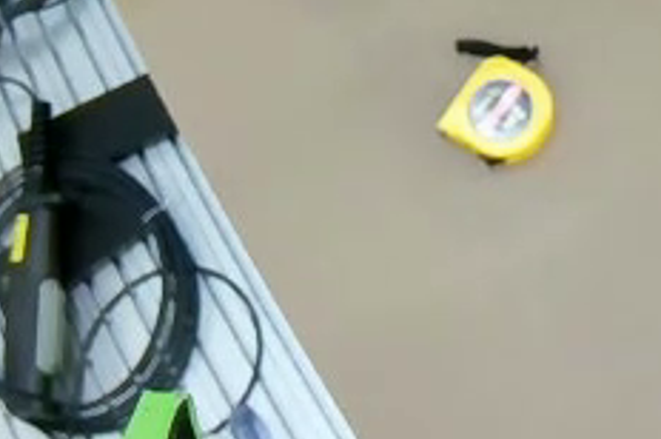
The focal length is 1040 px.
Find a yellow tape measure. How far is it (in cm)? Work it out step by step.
Position in the image: (497, 115)
Edge pixels: (458, 93), (552, 116)
Apparent span = √((552 − 458)² + (116 − 93)²) = 97 px
Physical span ≈ 5.9 cm
Distance = focal length × physical span / apparent span = 1040 × 5.9 / 97 = 63.3 cm
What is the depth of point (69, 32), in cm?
88.0
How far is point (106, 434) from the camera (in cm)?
74.3
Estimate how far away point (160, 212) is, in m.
0.785
